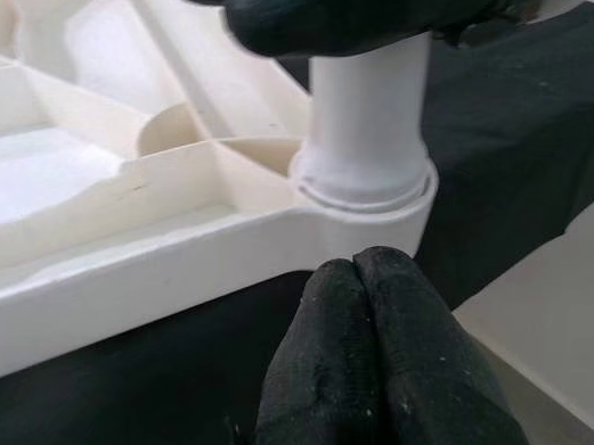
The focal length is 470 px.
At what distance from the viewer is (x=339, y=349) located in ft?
0.207

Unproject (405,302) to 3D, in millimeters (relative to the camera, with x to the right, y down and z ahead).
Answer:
(17, 13, 73)

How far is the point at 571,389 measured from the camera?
0.792m

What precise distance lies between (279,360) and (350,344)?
12 mm

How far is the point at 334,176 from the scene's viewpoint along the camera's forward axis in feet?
0.568

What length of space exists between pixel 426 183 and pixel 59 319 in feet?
0.472

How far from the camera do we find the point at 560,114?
29.8cm

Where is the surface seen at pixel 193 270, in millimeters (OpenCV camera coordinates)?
(-38, 18, 174)

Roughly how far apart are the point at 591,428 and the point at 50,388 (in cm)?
93.2

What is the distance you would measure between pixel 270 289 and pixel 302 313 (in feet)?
0.382

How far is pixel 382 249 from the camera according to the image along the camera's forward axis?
9.3 centimetres

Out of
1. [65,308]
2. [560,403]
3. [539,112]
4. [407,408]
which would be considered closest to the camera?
[407,408]

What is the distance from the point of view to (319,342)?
64 mm

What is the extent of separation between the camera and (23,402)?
0.170 metres

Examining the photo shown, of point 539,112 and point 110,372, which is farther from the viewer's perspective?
point 539,112

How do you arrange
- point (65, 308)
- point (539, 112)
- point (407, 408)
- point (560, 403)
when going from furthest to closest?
point (560, 403) → point (539, 112) → point (65, 308) → point (407, 408)

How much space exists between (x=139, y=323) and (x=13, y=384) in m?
0.047

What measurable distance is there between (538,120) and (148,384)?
10.71 inches

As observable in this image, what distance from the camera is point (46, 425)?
16.9cm

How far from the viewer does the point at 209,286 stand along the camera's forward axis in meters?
0.183

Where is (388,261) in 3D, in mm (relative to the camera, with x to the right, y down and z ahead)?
(17, 7, 86)

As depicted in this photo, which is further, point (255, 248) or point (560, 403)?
point (560, 403)
